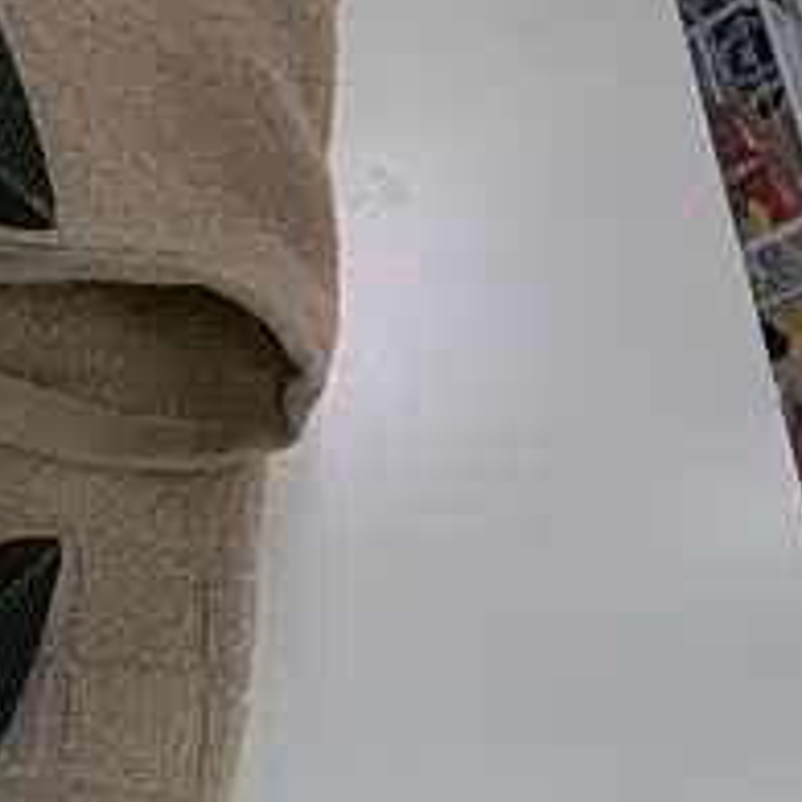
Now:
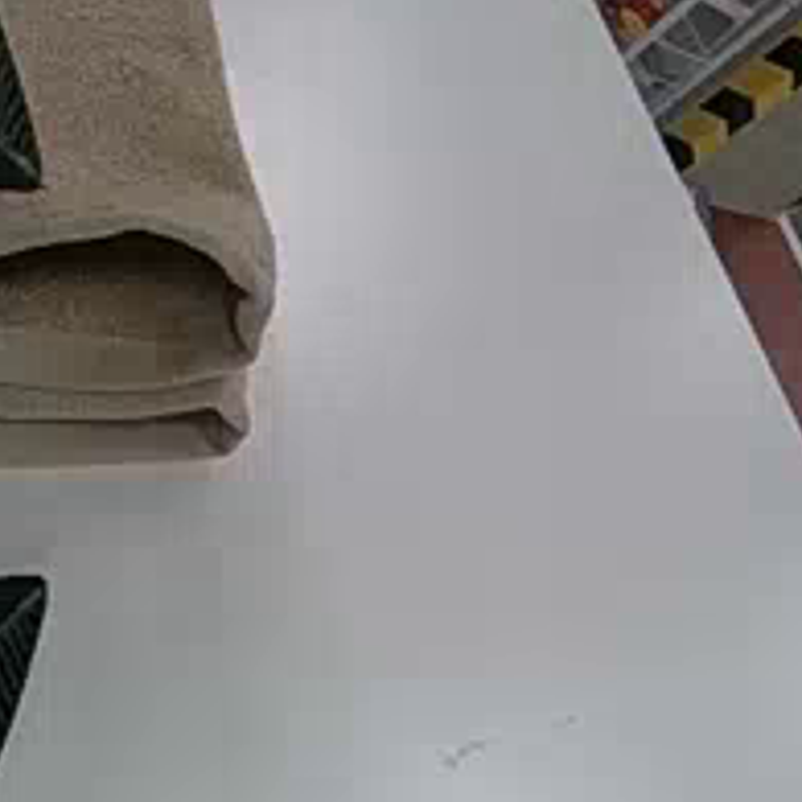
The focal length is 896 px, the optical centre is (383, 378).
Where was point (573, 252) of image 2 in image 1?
[673, 616]
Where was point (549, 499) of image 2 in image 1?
out of view
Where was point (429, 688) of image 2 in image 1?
out of view
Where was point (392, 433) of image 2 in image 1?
out of view
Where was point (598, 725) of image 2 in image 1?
out of view
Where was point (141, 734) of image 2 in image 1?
out of view
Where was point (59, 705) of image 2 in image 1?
out of view
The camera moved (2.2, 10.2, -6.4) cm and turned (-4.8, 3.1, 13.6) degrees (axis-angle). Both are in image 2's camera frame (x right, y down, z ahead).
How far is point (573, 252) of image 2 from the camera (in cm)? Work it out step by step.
Same point in image 1: (673, 616)
Lens distortion: small
Without the rotation = (673, 616) rotated by (4.8, -3.1, -13.6) degrees = (654, 468)
Parallax in y = 468 - 252 = 216 px
Pixels from centre = 468 - 378 = 90 px
Depth = (focal length * move down - pixels from centre * move ahead) / parallax = (896 * 10.2 - 90 * (-6.4)) / 216 = (9139.2 - (-576)) / 216 = 9715.2 / 216 = 45.0 cm
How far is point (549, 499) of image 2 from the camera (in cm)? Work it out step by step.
Same point in image 1: out of view, so can't triangulate
Estimated depth ~ 34.9 cm
